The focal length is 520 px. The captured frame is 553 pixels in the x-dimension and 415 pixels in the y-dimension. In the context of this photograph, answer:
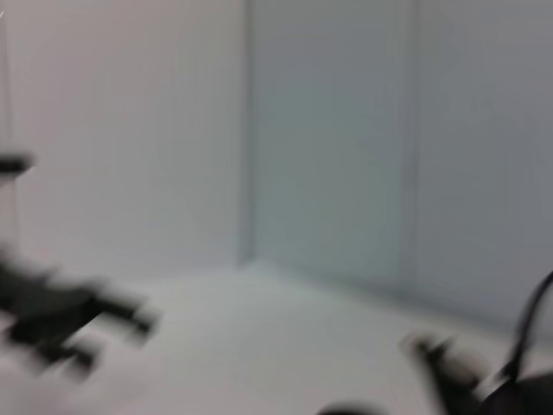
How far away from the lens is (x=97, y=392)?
0.46 m

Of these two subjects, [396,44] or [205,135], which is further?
[205,135]

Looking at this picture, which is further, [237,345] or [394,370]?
[237,345]

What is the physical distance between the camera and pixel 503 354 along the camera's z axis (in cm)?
52.1

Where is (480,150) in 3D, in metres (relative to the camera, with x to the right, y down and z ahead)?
(0.231, -0.068, 0.613)

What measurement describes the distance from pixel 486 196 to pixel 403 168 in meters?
0.13

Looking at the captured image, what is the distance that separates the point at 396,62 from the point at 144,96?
0.40 metres

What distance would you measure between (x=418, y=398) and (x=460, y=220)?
0.909 feet

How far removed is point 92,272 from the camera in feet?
2.72

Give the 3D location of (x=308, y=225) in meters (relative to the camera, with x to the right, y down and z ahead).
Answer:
(0.043, 0.028, 0.878)

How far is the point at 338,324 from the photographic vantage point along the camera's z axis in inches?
24.26

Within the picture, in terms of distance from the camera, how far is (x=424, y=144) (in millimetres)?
678

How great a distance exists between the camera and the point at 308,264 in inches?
34.86

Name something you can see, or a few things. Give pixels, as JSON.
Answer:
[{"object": "teapot", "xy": [509, 380]}]

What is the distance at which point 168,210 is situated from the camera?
0.89 m

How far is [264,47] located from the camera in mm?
911

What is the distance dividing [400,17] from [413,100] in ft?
0.36

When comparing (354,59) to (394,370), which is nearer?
(394,370)
